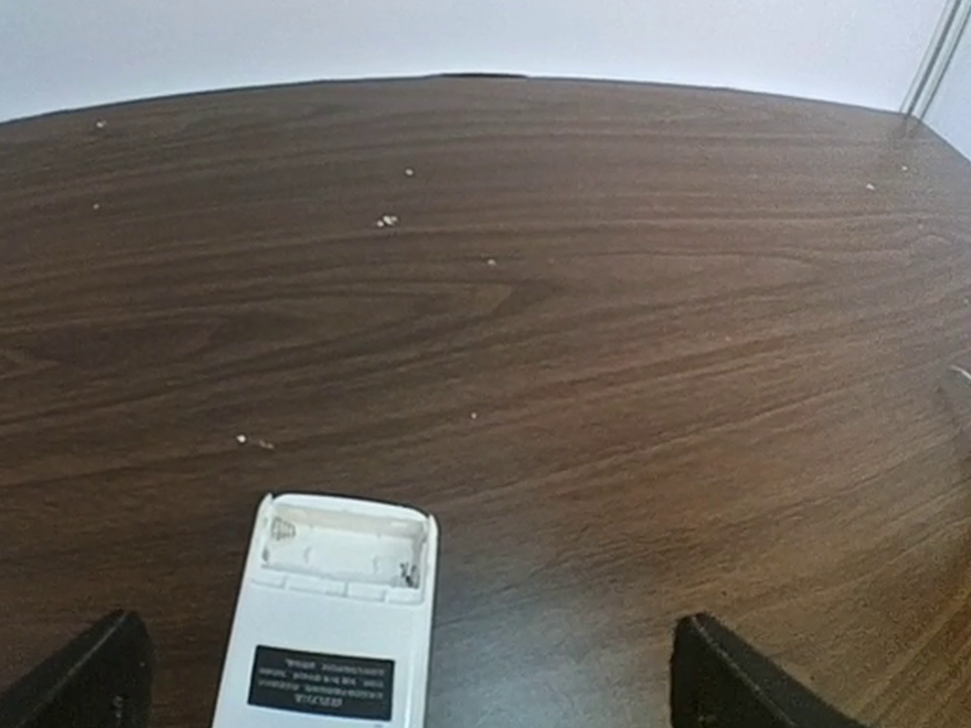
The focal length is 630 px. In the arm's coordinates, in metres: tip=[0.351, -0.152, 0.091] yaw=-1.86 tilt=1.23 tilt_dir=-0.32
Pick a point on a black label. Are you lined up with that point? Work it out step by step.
Black label: pixel (298, 681)
Going straight down, the gripper lands at: (389, 723)
Gap right in the image ≈ -0.024 m
Gap up in the image ≈ 0.010 m
Image right, in the arm's axes = (cos(yaw), sin(yaw)) = (cos(-1.86), sin(-1.86)) = (-0.285, -0.958)
Image up, in the arm's axes = (-sin(yaw), cos(yaw)) = (0.958, -0.285)
Move = gap right · image right + gap up · image up = -0.024 · (-0.285, -0.958) + 0.010 · (0.958, -0.285) = (0.016, 0.020) m
Goal = tip + move = (0.351, -0.152) + (0.016, 0.020) = (0.367, -0.132) m
Length of the move = √(0.016² + 0.020²) = 0.026 m
Lined up (within 0.02 m)? 0.026 ≥ 0.02, so no
